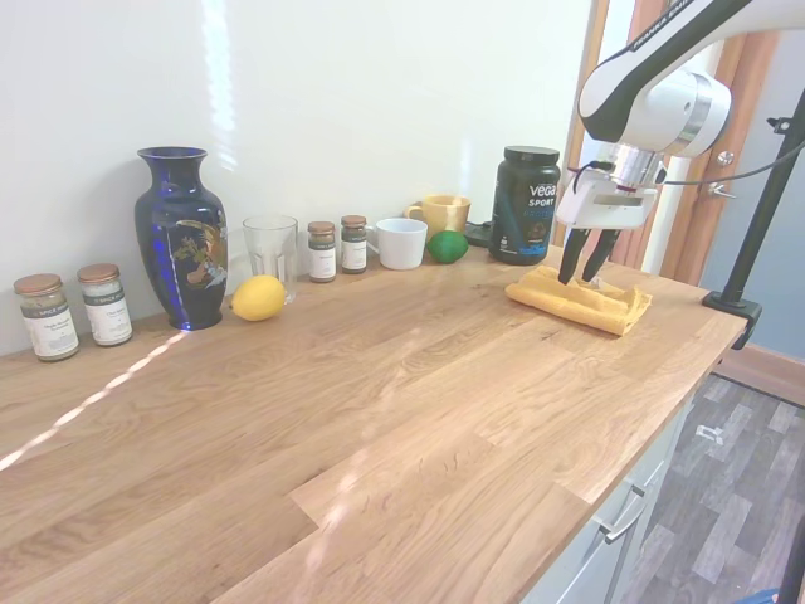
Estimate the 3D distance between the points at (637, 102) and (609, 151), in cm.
14.6
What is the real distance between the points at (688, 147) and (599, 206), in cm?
13.9
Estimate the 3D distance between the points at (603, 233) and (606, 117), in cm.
25.6
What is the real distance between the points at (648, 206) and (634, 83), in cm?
30.0
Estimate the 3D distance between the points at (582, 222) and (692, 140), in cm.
16.8
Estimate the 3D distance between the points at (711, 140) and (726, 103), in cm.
4.2
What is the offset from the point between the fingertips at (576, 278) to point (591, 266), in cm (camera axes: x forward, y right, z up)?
0.6, 2.7, 2.1
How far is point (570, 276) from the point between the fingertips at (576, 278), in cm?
3.7
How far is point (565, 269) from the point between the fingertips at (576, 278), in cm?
3.9
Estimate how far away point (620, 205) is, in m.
0.75
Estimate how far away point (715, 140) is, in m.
0.59
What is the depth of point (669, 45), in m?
0.49
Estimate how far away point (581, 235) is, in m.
0.75
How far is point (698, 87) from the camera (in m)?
0.57
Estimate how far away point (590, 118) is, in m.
0.60
